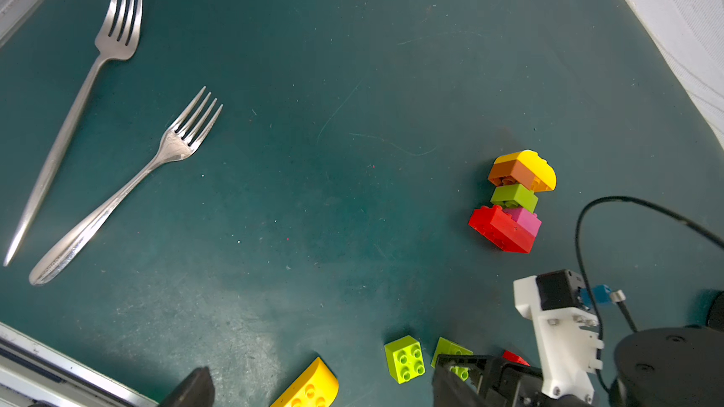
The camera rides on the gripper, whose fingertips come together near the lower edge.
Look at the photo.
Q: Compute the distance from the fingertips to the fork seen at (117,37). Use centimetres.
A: 29.2 centimeters.
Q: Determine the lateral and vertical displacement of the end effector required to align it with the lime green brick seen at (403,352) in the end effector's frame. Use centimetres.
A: Right: 7.8 centimeters, down: 14.2 centimeters.
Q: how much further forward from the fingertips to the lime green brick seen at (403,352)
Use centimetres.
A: 13.6 centimeters.
